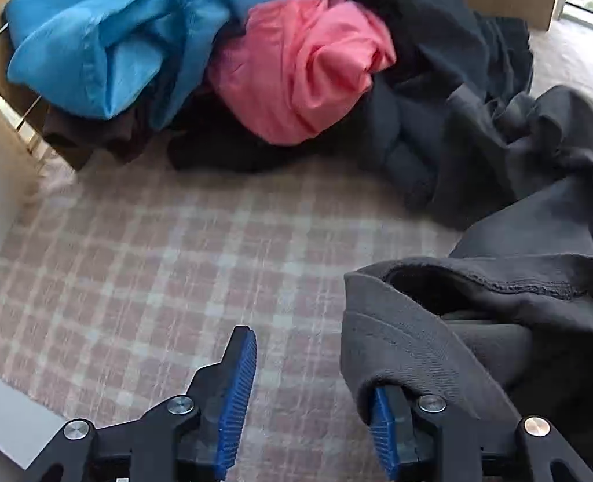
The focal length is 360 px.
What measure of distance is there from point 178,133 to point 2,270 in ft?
0.791

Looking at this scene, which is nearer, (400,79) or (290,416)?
(290,416)

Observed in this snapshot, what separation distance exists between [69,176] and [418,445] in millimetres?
402

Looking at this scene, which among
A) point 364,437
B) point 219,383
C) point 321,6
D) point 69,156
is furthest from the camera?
point 69,156

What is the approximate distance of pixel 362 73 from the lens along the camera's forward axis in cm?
22.3

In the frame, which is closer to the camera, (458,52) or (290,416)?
(290,416)

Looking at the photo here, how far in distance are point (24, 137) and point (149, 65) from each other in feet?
0.715

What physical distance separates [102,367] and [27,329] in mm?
100

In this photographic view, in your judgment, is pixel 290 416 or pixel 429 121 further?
pixel 429 121

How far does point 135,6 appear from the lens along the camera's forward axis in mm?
206

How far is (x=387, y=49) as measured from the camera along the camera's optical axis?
0.237m

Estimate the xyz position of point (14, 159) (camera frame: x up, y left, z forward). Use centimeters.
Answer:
(9.2, 31.8, 30.0)

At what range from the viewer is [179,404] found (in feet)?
0.245

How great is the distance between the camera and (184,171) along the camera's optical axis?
310mm

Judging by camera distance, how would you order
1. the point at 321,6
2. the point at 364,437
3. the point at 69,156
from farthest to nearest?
the point at 69,156 > the point at 321,6 > the point at 364,437

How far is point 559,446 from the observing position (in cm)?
5.1

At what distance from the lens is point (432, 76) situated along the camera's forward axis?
0.843 feet

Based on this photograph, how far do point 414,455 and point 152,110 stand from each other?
28.7 cm

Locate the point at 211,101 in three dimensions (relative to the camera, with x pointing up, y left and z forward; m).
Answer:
(0.121, 0.075, 0.287)

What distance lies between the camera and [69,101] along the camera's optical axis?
18.4 cm

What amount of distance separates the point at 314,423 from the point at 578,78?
1.894 ft

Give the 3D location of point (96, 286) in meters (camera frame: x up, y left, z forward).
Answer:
(-0.037, 0.165, 0.260)

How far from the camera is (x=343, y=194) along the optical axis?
279 millimetres
